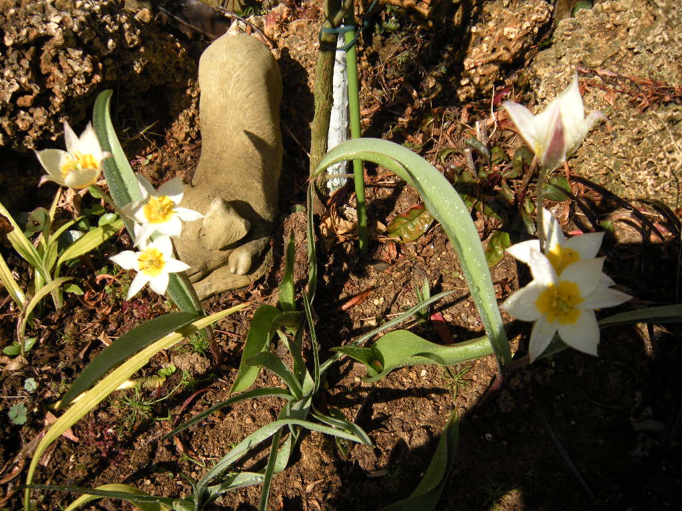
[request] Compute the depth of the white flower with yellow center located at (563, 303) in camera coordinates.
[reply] approx. 10.8 in
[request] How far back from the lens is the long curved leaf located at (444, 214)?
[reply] approx. 11.8 in
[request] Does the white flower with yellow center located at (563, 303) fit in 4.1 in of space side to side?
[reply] yes
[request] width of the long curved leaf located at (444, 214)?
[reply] approx. 0.7 in
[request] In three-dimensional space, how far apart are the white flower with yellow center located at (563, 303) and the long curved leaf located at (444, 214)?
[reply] approx. 3.3 in
